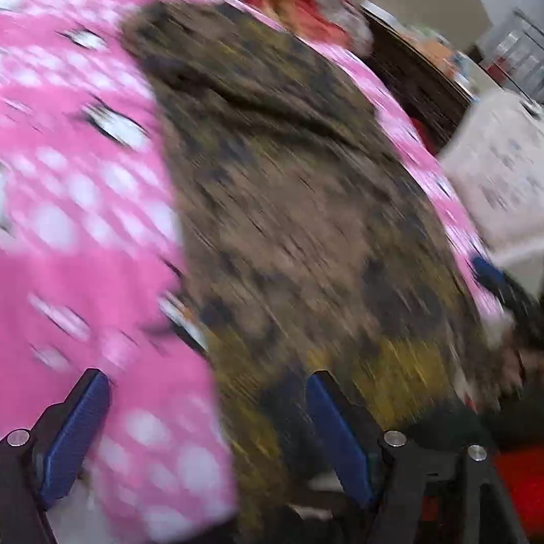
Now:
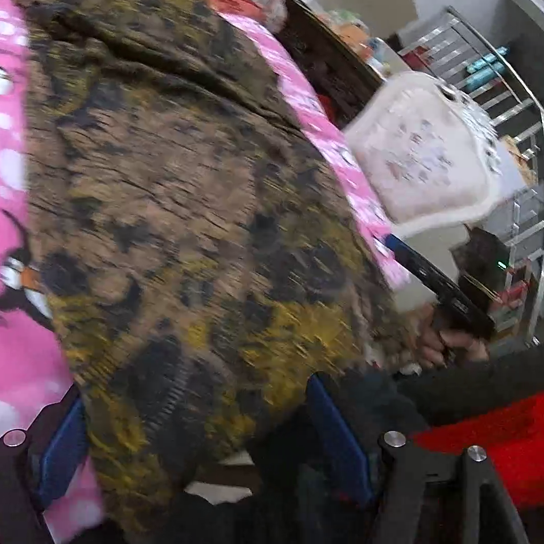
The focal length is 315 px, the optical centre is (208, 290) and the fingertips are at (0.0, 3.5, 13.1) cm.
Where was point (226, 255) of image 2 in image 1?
[342, 295]
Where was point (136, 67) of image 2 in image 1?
[253, 118]
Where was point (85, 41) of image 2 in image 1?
[202, 91]
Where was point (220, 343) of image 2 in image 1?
[335, 371]
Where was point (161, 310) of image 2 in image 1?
[291, 342]
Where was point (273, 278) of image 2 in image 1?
[380, 316]
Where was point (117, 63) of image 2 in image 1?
[236, 115]
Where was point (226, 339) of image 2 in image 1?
[342, 368]
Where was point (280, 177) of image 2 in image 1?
[386, 219]
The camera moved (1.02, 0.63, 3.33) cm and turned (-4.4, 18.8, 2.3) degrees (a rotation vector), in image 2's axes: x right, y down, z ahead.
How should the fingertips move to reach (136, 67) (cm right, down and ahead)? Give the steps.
Same point in image 1: (253, 118)
Lens distortion: too large to triangulate
Depth ≈ 19.5 cm
Right of the camera ≈ -5.6 cm
Down from the camera ≈ -17.3 cm
Offset = (right, down, depth) - fingertips = (-5.6, -17.3, 19.5) - (0.0, 3.5, 13.1) = (-5.6, -20.8, 6.4) cm
Between the fingers? no
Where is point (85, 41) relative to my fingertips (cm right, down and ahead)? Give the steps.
Same point in image 1: (202, 91)
Lens distortion: too large to triangulate
Depth ≈ 16.9 cm
Right of the camera ≈ -9.3 cm
Down from the camera ≈ -18.9 cm
Offset = (right, down, depth) - fingertips = (-9.3, -18.9, 16.9) - (0.0, 3.5, 13.1) = (-9.3, -22.4, 3.8) cm
Between the fingers? no
